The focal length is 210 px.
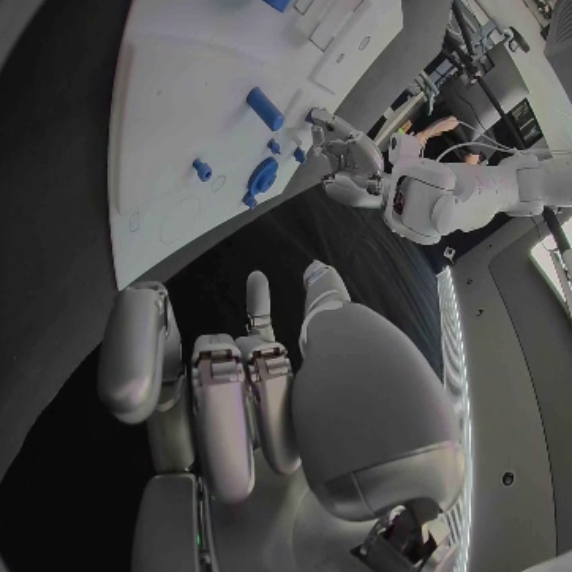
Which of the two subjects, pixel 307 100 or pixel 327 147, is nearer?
pixel 307 100

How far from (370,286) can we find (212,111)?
170.5 centimetres

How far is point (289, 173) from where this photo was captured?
44.5 cm

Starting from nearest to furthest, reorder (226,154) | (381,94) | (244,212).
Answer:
(226,154) < (244,212) < (381,94)

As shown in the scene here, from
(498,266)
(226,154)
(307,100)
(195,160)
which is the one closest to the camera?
(195,160)

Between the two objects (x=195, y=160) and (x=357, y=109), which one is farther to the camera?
(x=357, y=109)

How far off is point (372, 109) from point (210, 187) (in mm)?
572

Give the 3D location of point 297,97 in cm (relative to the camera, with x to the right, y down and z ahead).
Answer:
(1.0, -19.9, 24.3)

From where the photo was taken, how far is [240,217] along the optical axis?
419mm

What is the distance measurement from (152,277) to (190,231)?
0.243 feet

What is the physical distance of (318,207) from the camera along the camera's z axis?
1.51m

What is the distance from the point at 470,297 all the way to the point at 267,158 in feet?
11.90

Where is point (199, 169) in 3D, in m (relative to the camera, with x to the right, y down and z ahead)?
(-0.078, -0.084, 0.176)

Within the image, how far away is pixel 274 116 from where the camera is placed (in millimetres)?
169

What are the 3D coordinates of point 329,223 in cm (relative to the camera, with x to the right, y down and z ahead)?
(31.3, -37.1, 153.5)

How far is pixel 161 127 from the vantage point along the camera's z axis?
12.4cm

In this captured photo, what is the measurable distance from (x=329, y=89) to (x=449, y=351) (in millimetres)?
3203

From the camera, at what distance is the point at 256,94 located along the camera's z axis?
0.17m

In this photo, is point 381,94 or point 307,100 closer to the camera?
point 307,100

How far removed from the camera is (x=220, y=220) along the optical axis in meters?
0.34

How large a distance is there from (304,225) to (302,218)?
4.0 cm

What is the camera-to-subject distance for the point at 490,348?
1824mm

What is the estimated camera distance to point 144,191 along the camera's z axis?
15.4cm
